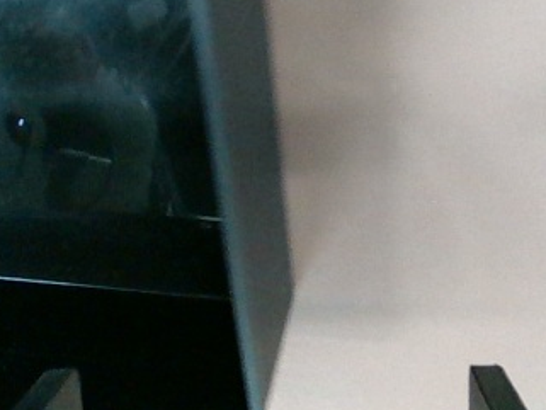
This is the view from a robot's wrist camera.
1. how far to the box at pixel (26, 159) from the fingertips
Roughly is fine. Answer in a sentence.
The box lies roughly 10 in from the fingertips.
